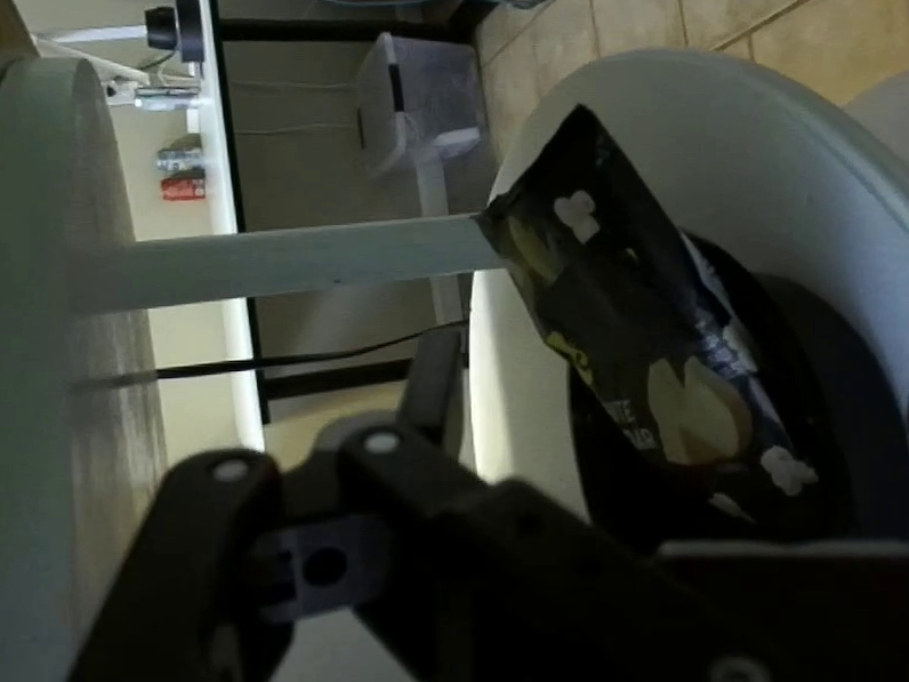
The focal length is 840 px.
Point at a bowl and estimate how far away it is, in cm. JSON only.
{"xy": [871, 431], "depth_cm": 27.2}
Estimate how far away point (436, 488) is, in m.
0.104
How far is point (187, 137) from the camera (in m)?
2.739
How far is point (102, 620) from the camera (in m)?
0.084
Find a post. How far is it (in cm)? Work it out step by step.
Position in the image: (307, 261)
Endpoints: (284, 229), (291, 293)
Apparent size = sqrt((291 - 284)**2 + (293 - 229)**2) = 64 px
True size ~ 3.2 cm
Distance = focal length * true size / apparent size = 840 * 3.2 / 64 = 42.0 cm
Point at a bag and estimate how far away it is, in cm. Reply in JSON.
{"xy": [636, 315], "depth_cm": 28.9}
